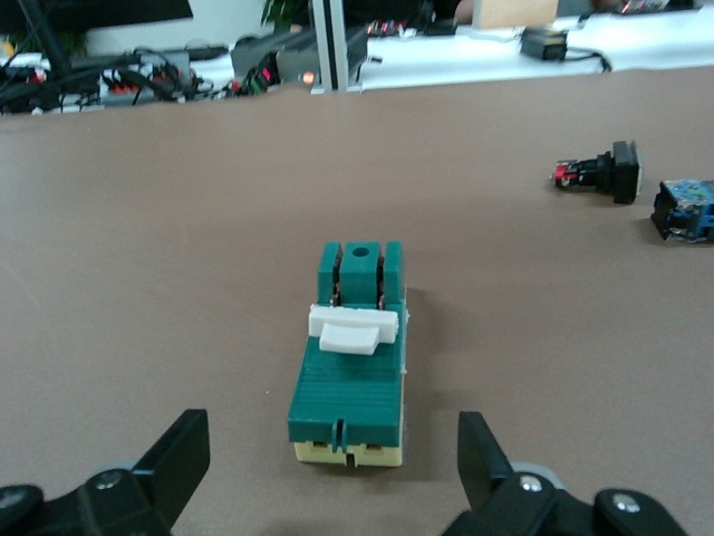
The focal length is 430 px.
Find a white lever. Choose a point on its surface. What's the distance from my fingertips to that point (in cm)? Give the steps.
Where the fingertips would meet: at (333, 436), depth: about 16.4 cm
White lever: at (355, 329), depth: about 18.0 cm
Forward = object depth - fingertip depth = 18.0 - 16.4 = 1.6 cm
Right of the fingertips: about 0.8 cm
Down from the fingertips: about -3.8 cm
Total distance = sqrt(forward^2 + right^2 + down^2) = sqrt(1.6^2 + 0.8^2 + (-3.8)^2) = 4.2 cm
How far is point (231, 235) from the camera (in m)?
0.345
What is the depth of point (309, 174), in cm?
43.0
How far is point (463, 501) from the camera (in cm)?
16.4
